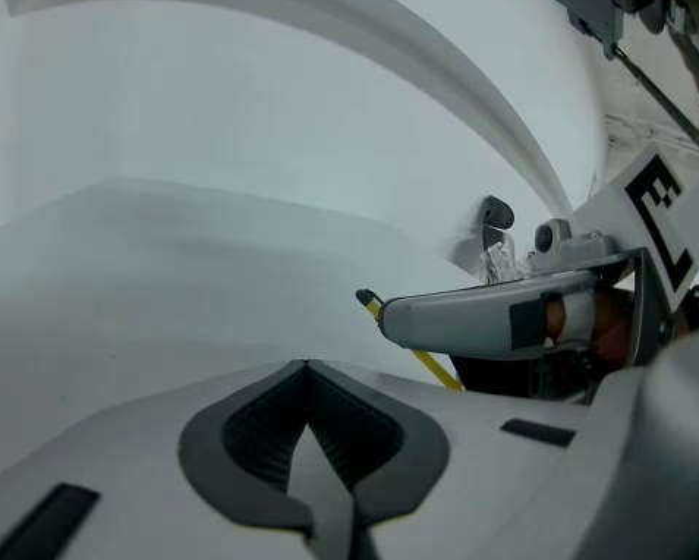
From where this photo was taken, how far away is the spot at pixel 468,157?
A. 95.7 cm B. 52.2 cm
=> A
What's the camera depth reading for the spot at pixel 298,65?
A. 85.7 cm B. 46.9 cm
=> B
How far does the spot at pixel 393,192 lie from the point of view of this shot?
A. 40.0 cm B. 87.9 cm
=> B
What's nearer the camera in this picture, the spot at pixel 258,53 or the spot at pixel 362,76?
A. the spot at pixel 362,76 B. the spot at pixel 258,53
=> B
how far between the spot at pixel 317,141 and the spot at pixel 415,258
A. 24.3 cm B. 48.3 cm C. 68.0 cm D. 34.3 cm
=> B
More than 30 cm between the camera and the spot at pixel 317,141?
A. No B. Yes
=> B
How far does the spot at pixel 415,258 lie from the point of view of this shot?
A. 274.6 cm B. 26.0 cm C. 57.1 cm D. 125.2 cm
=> C
